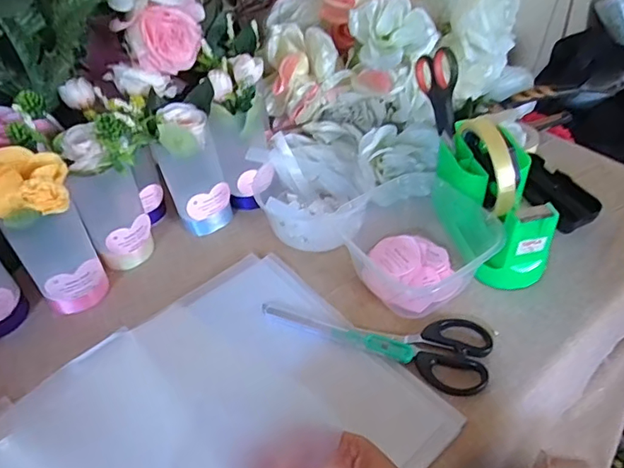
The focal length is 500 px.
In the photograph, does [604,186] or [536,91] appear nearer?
[604,186]

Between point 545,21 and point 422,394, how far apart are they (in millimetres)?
1093

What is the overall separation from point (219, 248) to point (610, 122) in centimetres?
73.4

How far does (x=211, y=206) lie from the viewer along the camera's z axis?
49.0 centimetres

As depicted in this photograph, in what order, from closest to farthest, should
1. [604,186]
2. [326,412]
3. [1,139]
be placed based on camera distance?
[326,412] < [1,139] < [604,186]

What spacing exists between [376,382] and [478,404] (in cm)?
7.6

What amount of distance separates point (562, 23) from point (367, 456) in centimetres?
120.1

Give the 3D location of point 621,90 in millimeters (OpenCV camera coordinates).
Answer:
(520, -242, 817)

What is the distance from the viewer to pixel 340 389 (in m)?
0.374

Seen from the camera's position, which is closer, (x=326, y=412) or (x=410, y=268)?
(x=326, y=412)

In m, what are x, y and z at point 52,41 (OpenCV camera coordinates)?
(-0.195, -0.145, 0.389)

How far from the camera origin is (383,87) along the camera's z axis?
52.4 centimetres

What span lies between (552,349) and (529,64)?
105.0cm

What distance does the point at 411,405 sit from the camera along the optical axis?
361 mm

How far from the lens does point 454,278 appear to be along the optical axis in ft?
1.413

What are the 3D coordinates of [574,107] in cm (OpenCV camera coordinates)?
(45.5, -21.9, 84.8)

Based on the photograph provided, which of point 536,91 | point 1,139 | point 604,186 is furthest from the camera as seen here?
point 536,91

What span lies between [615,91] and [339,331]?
0.717 m

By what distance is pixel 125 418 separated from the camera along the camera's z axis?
19.7 cm

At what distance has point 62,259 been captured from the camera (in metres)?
0.439

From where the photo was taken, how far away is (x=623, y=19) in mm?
1181

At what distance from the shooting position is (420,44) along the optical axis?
1.622 ft

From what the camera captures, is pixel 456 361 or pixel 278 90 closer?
pixel 456 361
